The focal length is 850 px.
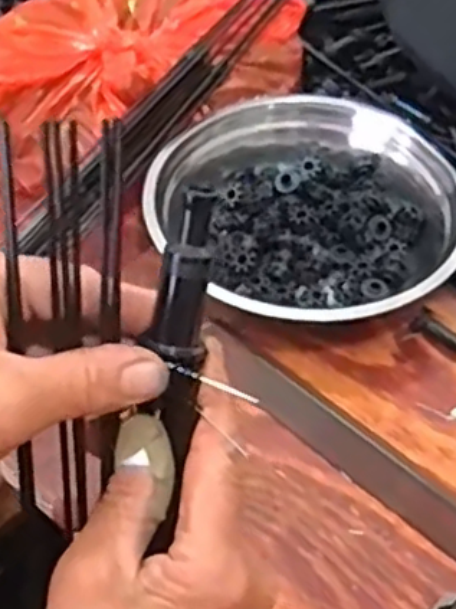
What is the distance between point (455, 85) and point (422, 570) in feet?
1.267

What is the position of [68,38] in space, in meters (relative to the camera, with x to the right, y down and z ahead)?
(-0.121, -0.202, 0.655)

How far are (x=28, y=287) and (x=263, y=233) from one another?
35.3cm

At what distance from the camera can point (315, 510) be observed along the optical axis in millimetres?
502

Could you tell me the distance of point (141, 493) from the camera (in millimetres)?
307

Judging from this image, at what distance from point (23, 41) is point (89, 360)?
0.440 metres

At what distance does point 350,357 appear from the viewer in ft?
1.905

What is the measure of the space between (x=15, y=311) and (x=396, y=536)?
29.8cm

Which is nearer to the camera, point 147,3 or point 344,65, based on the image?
point 147,3

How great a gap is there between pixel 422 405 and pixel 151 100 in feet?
0.988

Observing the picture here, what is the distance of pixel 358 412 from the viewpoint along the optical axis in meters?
0.548

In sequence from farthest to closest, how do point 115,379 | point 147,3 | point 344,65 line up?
point 344,65
point 147,3
point 115,379

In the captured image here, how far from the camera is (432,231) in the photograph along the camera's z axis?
633 millimetres

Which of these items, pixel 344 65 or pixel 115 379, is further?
pixel 344 65

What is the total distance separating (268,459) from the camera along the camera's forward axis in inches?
20.70

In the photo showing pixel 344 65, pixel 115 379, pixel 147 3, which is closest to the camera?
pixel 115 379

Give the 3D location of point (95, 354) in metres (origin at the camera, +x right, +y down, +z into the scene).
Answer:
(-0.046, 0.018, 0.296)

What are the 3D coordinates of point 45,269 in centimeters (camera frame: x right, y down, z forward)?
(-6.3, -1.2, 29.4)

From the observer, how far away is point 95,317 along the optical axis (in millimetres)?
309

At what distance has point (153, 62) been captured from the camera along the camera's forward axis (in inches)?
26.13

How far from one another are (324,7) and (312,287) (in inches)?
13.95

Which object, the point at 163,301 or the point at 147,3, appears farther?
the point at 147,3

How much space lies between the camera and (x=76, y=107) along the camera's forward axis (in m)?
0.672
